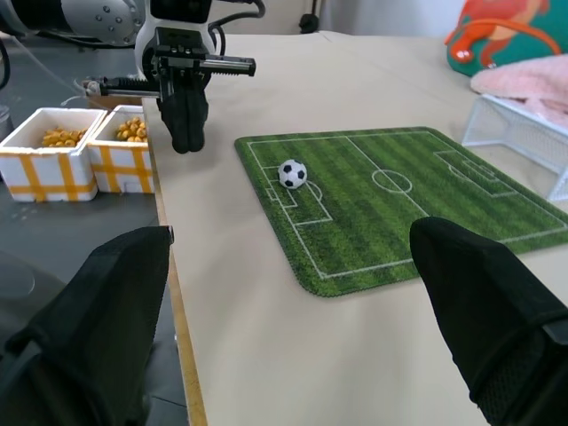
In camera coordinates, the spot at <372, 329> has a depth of 0.178 metres.
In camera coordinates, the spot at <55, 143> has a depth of 1.459 metres.
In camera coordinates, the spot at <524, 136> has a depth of 0.352 metres.
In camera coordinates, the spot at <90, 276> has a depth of 0.068 metres.
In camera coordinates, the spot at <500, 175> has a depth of 0.323 metres.
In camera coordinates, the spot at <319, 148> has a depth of 0.339 metres.
